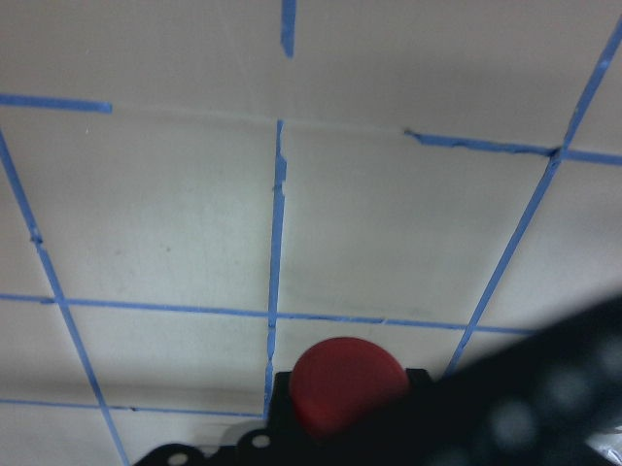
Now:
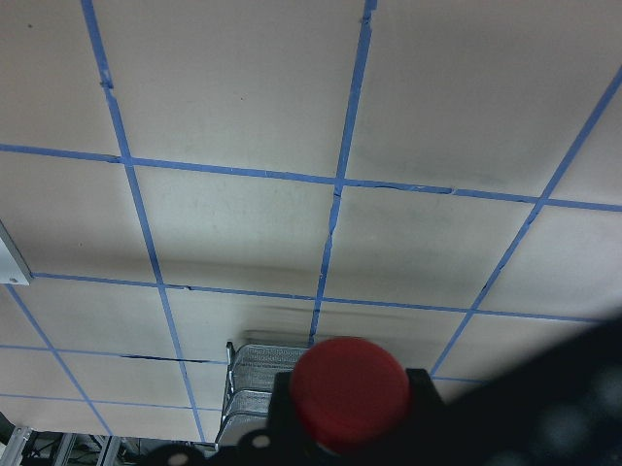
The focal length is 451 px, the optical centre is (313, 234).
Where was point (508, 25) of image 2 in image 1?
[411, 191]
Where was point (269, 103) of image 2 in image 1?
[196, 253]
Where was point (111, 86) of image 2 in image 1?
[41, 241]
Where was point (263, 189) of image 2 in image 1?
[198, 323]
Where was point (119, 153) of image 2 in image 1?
[52, 295]
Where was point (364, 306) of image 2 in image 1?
hidden
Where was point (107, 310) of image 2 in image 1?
[50, 430]
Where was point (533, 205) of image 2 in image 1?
[463, 331]
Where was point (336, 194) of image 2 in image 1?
[271, 325]
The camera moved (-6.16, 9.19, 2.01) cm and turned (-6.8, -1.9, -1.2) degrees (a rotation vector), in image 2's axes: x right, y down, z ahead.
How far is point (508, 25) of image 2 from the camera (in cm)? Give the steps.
Match in image 1: (411, 191)
Lens distortion: small
With the camera's turn undone = (411, 191) rotated by (6.8, 1.9, 1.2) degrees = (430, 138)
Shift in y = 138 - 25 = 113 px
Pixels from centre = 138 - 234 = -96 px
Depth = (focal length * move down - pixels from centre * move ahead) / shift = (451 * 9.19 - (-96) * 2.01) / 113 = (4144.69 - (-192.96)) / 113 = 4337.65 / 113 = 38.4 cm
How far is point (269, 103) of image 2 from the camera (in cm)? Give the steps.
Match in image 1: (196, 253)
Lens distortion: small
With the camera's turn undone = (196, 253) rotated by (6.8, 1.9, 1.2) degrees = (212, 197)
Shift in y = 197 - 103 = 94 px
Pixels from centre = 197 - 234 = -37 px
Depth = (focal length * move down - pixels from centre * move ahead) / shift = (451 * 9.19 - (-37) * 2.01) / 94 = (4144.69 - (-74.37)) / 94 = 4219.06 / 94 = 44.9 cm
